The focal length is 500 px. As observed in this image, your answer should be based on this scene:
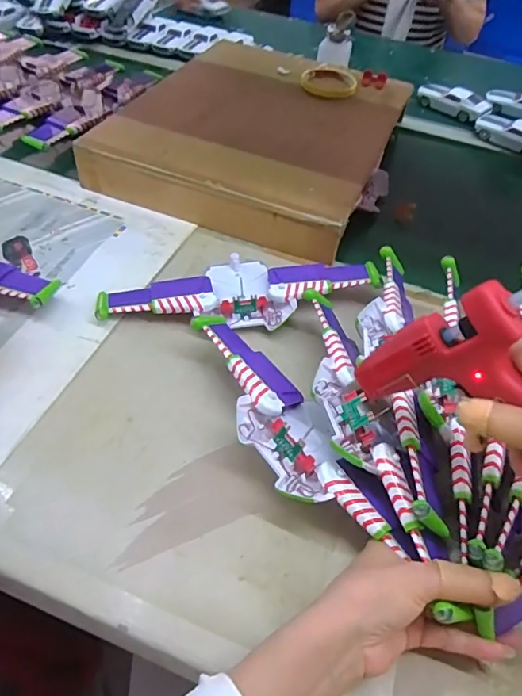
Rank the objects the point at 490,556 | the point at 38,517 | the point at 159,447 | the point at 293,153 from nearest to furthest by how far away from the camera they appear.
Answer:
1. the point at 490,556
2. the point at 38,517
3. the point at 159,447
4. the point at 293,153

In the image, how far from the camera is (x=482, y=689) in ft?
1.10

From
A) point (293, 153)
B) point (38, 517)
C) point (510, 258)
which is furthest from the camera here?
point (510, 258)

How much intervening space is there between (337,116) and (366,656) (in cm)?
68.2

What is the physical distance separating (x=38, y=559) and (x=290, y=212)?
420 millimetres

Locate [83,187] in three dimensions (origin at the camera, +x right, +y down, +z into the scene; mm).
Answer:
(-236, -214, 670)

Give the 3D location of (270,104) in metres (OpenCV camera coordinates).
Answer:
(0.013, -0.354, 0.730)

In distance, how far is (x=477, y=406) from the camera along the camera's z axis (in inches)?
11.39

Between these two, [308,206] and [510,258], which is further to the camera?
[510,258]

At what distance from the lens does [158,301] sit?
51.2cm

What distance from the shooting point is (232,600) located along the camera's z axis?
13.87 inches

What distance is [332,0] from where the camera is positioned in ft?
4.21

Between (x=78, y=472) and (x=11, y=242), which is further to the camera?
(x=11, y=242)

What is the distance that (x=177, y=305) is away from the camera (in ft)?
1.68

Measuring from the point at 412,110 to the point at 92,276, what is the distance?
26.78 inches

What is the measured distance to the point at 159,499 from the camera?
0.40 metres

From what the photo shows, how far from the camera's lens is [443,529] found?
1.148ft

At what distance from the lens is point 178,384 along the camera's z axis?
47.7cm

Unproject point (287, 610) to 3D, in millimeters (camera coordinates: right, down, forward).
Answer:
(19, 188, 358)

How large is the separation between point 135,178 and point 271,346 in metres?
0.29

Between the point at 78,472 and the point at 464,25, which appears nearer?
the point at 78,472

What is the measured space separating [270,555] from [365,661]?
0.333 feet

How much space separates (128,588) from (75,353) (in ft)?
0.76
